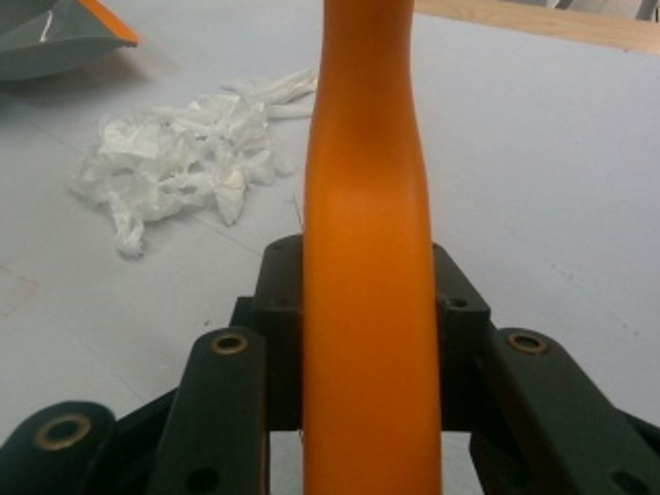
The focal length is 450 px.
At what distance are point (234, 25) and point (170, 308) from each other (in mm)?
331

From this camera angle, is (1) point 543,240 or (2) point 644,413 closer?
(2) point 644,413

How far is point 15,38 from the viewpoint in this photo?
1.361 feet

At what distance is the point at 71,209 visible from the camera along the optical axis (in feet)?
0.944

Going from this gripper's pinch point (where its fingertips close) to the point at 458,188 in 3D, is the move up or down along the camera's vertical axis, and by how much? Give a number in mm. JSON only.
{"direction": "up", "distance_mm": 41}

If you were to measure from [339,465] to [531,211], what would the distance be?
0.709 ft

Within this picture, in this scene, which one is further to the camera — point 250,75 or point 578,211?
point 250,75

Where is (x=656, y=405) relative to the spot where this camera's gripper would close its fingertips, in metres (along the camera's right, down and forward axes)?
(0.121, 0.054, 0.064)

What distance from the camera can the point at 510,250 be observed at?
0.232 meters

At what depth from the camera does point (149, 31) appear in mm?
452

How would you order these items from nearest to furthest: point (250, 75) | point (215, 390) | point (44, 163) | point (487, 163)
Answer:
point (215, 390) → point (487, 163) → point (44, 163) → point (250, 75)

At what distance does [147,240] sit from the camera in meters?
0.263

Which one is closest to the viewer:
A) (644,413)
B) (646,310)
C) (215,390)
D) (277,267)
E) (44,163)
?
(215,390)

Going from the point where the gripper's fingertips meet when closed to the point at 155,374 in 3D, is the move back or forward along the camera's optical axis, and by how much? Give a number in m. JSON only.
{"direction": "forward", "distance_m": 0.093}

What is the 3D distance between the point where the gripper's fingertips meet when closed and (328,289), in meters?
0.037

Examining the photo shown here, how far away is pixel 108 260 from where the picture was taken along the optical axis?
255 mm

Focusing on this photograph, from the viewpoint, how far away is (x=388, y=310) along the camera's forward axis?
7.4 centimetres

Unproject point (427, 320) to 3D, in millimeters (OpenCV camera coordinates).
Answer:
(16, 12, 74)

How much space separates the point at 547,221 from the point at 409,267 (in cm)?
19.5

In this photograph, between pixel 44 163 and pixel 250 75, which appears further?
pixel 250 75

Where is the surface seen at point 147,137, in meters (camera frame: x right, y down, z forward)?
(-0.117, -0.071, 0.282)

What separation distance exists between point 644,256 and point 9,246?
355mm

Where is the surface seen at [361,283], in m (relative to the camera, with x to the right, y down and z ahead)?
(0.005, 0.006, 0.076)

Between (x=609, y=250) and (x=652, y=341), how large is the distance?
1.96 inches

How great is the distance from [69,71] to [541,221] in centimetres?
42.8

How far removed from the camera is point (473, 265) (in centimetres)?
22.9

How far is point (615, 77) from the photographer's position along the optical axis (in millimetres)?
319
